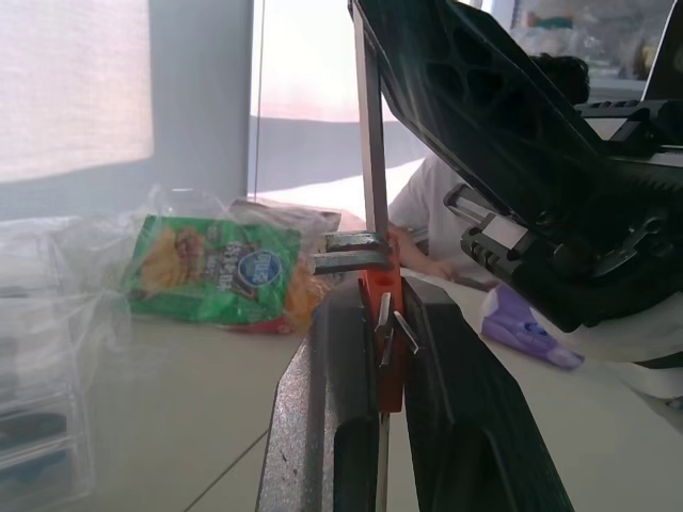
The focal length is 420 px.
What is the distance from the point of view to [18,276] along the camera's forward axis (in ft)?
1.320

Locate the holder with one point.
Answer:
[381, 340]

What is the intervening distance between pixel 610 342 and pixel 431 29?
0.330 feet

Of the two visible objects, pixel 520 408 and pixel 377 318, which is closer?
pixel 520 408

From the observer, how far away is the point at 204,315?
20.01 inches

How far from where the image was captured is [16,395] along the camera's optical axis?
11.24 inches

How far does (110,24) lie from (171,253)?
0.523m

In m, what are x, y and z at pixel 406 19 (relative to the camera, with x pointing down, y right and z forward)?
(-0.046, 0.012, 0.081)

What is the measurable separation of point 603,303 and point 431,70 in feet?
0.266

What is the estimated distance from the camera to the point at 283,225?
54.5cm

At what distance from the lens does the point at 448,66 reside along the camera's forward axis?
0.083m

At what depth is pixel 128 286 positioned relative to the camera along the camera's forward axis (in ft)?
1.756

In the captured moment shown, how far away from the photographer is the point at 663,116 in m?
0.092

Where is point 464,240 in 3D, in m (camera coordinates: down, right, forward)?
(-0.005, 0.038, 0.131)

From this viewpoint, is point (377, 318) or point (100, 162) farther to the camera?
point (100, 162)

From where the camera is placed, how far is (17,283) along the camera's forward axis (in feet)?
1.287

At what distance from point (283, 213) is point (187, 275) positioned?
0.476 ft

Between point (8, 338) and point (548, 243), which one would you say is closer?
point (548, 243)
